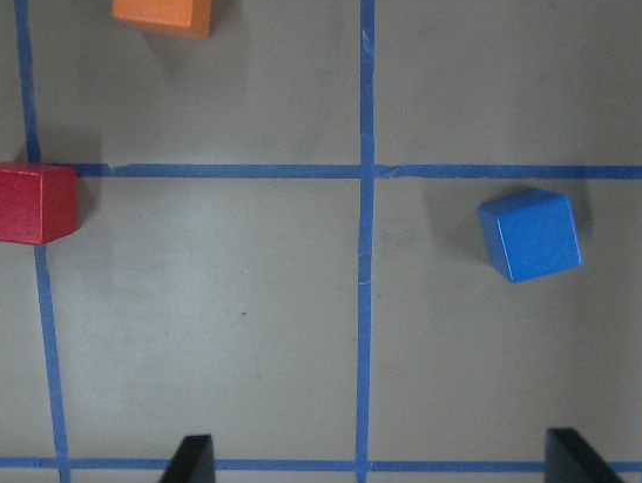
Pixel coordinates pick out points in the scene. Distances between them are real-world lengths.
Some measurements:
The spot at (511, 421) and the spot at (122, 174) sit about 358 millimeters from each other.
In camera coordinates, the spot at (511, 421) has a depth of 435 millimeters.
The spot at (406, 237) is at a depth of 410 millimeters.
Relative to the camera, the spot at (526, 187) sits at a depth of 400 millimeters.
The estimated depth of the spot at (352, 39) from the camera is 385 millimeters.
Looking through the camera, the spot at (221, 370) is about 434 millimeters away.
